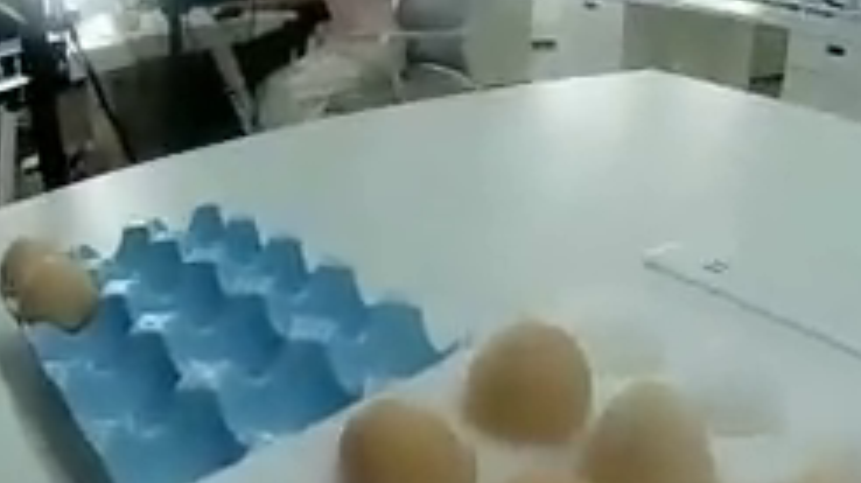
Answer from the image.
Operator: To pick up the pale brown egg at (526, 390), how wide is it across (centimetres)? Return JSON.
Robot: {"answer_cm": 4.0}
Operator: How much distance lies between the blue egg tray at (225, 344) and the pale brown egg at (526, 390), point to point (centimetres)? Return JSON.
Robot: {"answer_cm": 13.7}
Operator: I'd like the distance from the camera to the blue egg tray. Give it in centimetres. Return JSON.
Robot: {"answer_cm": 28.3}
